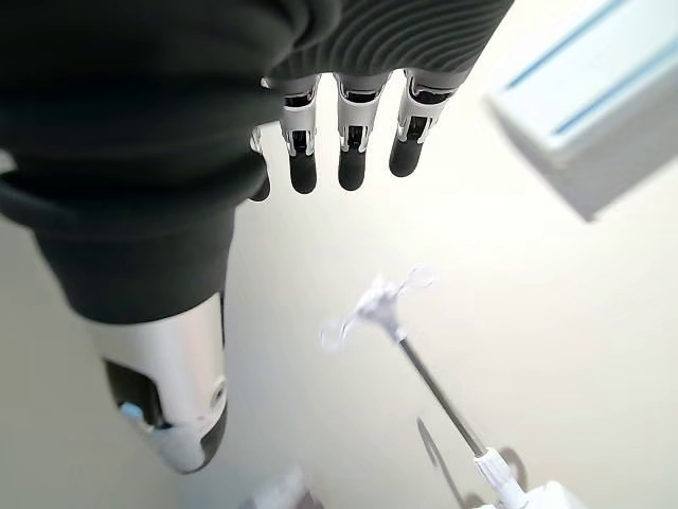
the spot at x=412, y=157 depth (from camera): 14.1 cm
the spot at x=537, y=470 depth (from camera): 44.4 cm
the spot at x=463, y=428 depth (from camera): 39.5 cm
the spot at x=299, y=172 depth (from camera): 14.3 cm
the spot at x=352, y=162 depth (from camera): 14.8 cm
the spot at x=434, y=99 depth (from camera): 11.1 cm
